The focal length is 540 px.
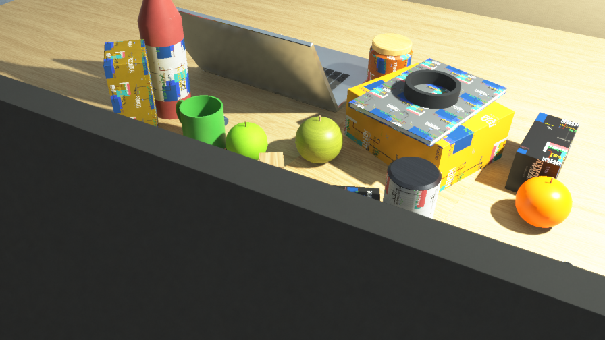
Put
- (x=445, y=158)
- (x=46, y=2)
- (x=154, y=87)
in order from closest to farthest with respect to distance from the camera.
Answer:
(x=445, y=158) → (x=154, y=87) → (x=46, y=2)

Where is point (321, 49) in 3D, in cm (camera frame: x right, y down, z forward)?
(4.5, -28.3, 126.3)

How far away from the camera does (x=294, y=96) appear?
1.091m

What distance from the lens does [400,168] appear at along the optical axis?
0.740 meters

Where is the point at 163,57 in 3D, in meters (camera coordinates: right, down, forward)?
(-0.247, -0.199, 0.954)

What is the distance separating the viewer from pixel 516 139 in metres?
1.002

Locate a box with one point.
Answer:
(542, 150)

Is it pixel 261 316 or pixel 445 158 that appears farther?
pixel 445 158

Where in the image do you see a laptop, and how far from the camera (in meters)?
[272, 61], 0.986 meters

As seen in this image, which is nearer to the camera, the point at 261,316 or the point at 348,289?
the point at 348,289

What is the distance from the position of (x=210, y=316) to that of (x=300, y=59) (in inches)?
26.45

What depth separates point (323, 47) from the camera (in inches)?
50.08

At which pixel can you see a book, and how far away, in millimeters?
(423, 119), 847 millimeters

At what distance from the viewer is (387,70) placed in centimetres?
105.5

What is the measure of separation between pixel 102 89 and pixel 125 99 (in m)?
0.266

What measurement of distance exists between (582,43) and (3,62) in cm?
138.1

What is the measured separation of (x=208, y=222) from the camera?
0.872 ft

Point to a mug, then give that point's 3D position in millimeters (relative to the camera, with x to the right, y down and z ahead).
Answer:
[205, 125], at (-162, -75, 900)

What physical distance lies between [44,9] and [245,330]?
1.427 metres

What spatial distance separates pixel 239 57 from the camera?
1041 millimetres

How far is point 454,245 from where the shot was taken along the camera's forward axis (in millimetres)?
212
